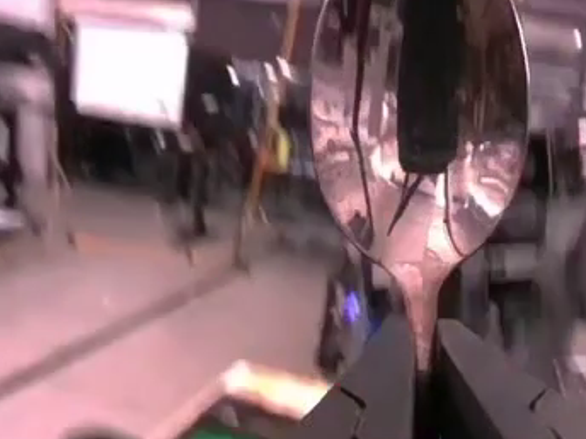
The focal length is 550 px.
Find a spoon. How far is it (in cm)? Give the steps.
Location: (414, 210)
Edges: (314, 156), (523, 156)
Size in pixels = 523 - 314 = 209 px
Real size ≈ 3.9 cm
Distance from the camera = focal length × real size / size in pixels = 550 × 3.9 / 209 = 10.3 cm
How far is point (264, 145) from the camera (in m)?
4.355
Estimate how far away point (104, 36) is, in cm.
492.4
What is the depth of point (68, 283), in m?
3.156
